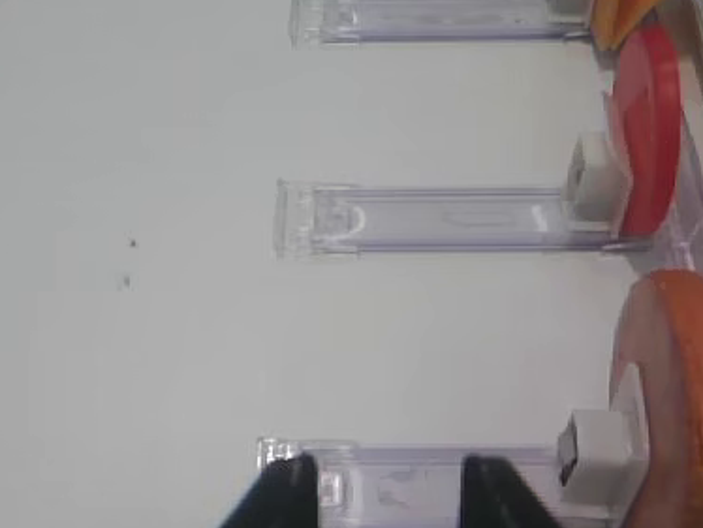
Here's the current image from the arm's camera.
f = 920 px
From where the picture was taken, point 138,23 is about 0.470 m away.
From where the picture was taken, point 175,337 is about 0.361 m away.
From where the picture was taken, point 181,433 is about 0.337 m away.
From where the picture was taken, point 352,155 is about 0.410 m away.
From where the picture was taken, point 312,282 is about 0.371 m away.
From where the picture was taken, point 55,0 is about 0.483 m away.
